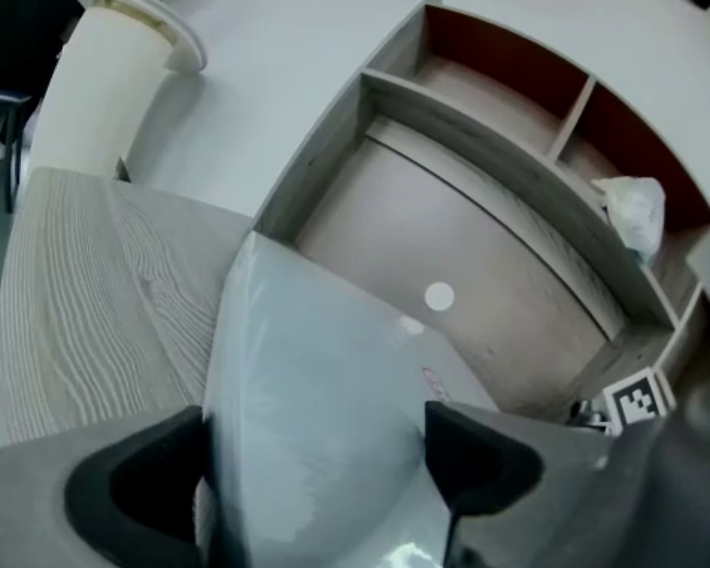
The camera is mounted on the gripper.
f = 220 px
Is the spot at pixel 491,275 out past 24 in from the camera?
no
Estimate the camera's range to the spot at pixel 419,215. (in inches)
16.0 in
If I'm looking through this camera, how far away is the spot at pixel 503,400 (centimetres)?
35.5 cm
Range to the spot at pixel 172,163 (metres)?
0.693 m
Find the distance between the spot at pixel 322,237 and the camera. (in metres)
0.469 m
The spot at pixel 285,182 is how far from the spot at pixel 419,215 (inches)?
9.6 in
